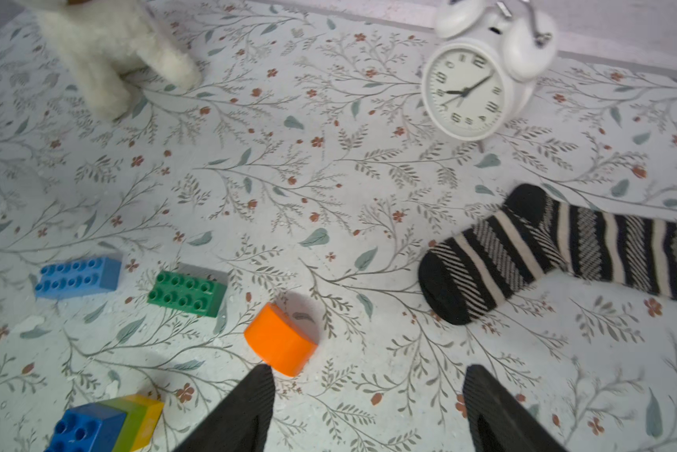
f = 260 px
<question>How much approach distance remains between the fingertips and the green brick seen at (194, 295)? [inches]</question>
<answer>The green brick seen at (194, 295) is 5.6 in ahead.</answer>
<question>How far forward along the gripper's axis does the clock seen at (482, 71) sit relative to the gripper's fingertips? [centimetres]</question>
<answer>23.7 cm or so.</answer>
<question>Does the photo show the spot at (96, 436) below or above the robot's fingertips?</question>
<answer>In the photo, the spot at (96, 436) is below the robot's fingertips.</answer>
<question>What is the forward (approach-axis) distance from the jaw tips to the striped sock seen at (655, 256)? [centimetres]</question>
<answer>That'd be 17.3 cm.</answer>
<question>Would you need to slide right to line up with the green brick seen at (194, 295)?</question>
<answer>Nope.</answer>
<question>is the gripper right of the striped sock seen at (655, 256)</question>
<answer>Nope.</answer>
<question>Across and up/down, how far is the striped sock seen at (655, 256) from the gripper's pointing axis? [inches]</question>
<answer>To center the striped sock seen at (655, 256) on the tool axis, the gripper moves 11.6 in to the right and 2.2 in down.</answer>
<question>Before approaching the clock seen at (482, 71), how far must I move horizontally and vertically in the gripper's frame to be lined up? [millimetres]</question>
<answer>In the end effector's frame, pointing the fingers straight at the clock seen at (482, 71) calls for a shift of 111 mm to the right and 103 mm up.</answer>
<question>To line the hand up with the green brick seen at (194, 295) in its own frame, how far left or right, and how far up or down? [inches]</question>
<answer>The sideways and vertical offset from the gripper's axis to the green brick seen at (194, 295) is 6.8 in to the left and 3.2 in down.</answer>
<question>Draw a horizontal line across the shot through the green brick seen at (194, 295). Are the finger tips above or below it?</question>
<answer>In the shot, the finger tips are below the green brick seen at (194, 295).</answer>
